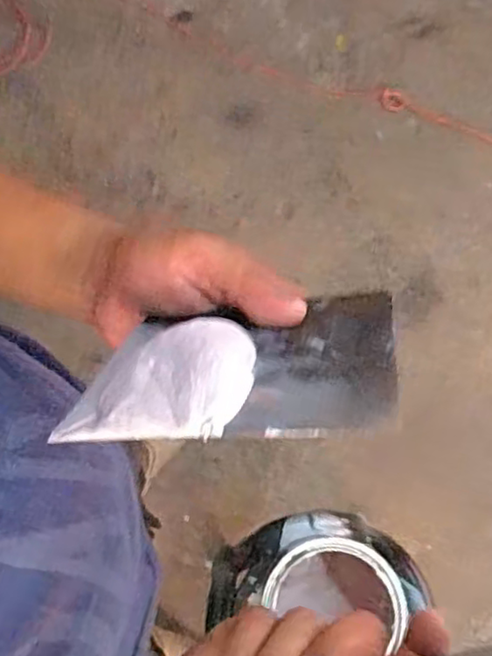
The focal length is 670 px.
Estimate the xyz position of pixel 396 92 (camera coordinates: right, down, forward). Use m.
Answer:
(0.398, -0.623, 1.764)

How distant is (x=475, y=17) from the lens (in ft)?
6.066

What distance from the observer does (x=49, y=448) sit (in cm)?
38.2

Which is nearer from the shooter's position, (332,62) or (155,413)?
(155,413)

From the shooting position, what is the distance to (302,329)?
0.297 metres

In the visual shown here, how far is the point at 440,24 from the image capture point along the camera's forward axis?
1.843 metres

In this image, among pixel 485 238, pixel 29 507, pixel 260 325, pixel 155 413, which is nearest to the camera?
pixel 155 413

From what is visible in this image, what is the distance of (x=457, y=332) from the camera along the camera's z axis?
1.596 m

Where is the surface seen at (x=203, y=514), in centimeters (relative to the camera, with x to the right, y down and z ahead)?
(-8.9, 38.9, 139.7)

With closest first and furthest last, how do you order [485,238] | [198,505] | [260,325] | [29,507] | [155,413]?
1. [155,413]
2. [260,325]
3. [29,507]
4. [198,505]
5. [485,238]

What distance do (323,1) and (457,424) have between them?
1209 millimetres

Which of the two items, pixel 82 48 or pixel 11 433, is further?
pixel 82 48

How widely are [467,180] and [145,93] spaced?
0.906 meters

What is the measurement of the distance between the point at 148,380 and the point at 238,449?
1.194 metres

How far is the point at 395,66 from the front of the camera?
1838mm

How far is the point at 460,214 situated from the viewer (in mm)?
1731

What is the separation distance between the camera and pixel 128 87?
184.4 centimetres

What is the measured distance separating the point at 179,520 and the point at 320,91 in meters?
1.206

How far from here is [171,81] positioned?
186.3 centimetres

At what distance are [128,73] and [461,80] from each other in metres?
0.918

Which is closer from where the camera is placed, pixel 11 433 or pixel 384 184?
pixel 11 433

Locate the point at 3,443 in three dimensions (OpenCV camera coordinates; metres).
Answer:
(-0.130, 0.062, 0.362)

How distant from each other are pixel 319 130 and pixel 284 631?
169.5cm
